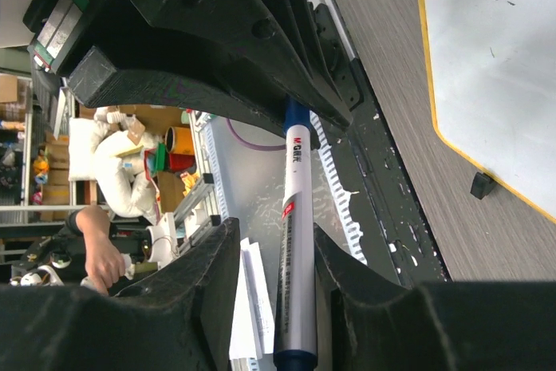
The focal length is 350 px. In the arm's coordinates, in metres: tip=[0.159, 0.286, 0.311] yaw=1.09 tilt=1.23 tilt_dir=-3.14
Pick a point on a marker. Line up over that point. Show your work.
Marker: at (294, 357)
Going straight down, the gripper lands at: (524, 222)
Offset right in the picture ~ 0.056 m, after correcting for the viewing angle (in raw pixels, the point is left of the landing spot)
Offset up in the picture ~ -0.031 m
Picture right, in the arm's axes = (cos(yaw), sin(yaw)) = (cos(1.09), sin(1.09)) = (0.462, 0.887)
Picture up, in the arm's axes = (-sin(yaw), cos(yaw)) = (-0.887, 0.462)
Move = offset right * picture right + offset up * picture up = 0.056 * (0.462, 0.887) + (-0.031) * (-0.887, 0.462) = (0.053, 0.035) m
New position = tip + move = (0.159, 0.286) + (0.053, 0.035) = (0.212, 0.321) m
Distance to move = sqrt(0.053**2 + 0.035**2) = 0.064 m
Lined up before moving (within 0.02 m)? 0.064 >= 0.02, so no
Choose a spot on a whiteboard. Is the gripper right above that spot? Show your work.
Whiteboard: at (522, 51)
Going straight down, the gripper lands at: (524, 222)
Offset right in the picture ~ 0.054 m
Offset up in the picture ~ 0.105 m
Picture right, in the arm's axes = (cos(yaw), sin(yaw)) = (cos(1.09), sin(1.09)) = (0.462, 0.887)
Picture up, in the arm's axes = (-sin(yaw), cos(yaw)) = (-0.887, 0.462)
Move = offset right * picture right + offset up * picture up = 0.054 * (0.462, 0.887) + 0.105 * (-0.887, 0.462) = (-0.068, 0.096) m
New position = tip + move = (0.159, 0.286) + (-0.068, 0.096) = (0.091, 0.382) m
Distance to move = sqrt((-0.068)**2 + 0.096**2) = 0.118 m
Lined up (within 0.02 m)? 0.118 >= 0.02, so no
